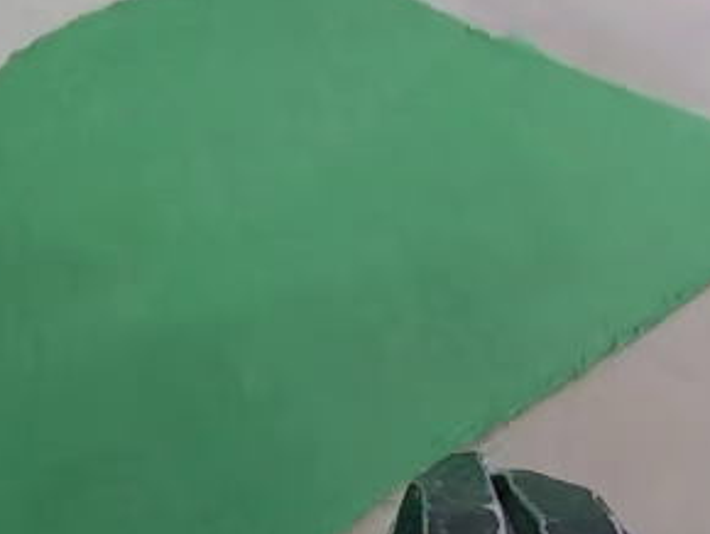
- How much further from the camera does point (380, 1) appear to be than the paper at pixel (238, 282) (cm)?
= 4.8
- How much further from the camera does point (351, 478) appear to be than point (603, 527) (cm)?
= 4.8
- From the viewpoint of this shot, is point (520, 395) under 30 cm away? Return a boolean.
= true
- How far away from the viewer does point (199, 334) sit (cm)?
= 13.7
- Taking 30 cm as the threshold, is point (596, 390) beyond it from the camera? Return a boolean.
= false
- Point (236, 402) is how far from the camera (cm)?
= 12.9
